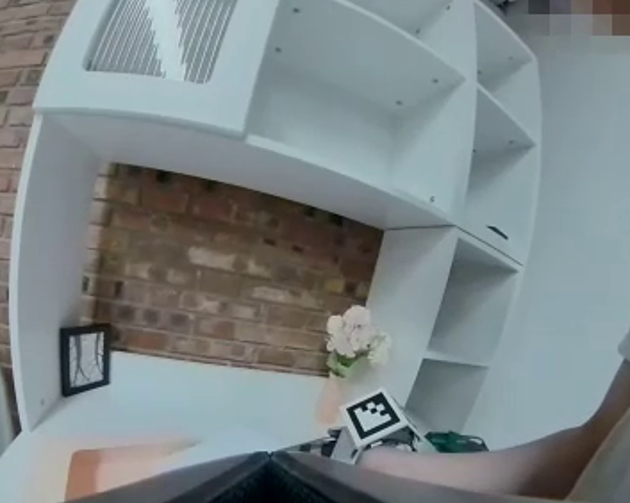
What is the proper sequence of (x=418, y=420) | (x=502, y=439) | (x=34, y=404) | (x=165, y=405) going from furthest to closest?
(x=418, y=420) > (x=502, y=439) > (x=165, y=405) > (x=34, y=404)

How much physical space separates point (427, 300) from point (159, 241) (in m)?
0.613

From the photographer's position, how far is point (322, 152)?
66.3cm

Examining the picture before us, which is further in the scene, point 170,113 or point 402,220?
point 402,220

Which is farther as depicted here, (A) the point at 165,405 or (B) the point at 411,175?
(B) the point at 411,175

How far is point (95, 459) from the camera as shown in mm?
230

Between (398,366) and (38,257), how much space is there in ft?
2.296

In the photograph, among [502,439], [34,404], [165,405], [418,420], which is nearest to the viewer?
[34,404]

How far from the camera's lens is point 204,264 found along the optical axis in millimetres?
632

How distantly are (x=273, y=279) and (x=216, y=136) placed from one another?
419mm

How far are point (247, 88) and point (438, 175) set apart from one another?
413mm

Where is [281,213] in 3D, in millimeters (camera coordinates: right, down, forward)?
(-85, -100, 704)

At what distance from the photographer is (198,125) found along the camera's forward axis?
33.0 cm

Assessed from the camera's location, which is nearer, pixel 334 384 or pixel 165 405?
pixel 165 405

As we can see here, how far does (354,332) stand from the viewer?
530mm

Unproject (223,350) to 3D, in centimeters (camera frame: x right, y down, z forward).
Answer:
(-24.0, 25.8, 65.0)

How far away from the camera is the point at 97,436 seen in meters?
0.296

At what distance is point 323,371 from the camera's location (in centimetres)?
76.3

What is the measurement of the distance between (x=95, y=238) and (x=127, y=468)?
0.524 metres

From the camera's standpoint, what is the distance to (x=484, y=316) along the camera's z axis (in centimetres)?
66.9

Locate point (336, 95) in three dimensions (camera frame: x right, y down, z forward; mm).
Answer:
(62, -396, 677)

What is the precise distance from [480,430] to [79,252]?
103.9 centimetres

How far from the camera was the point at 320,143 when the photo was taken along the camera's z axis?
66.2cm
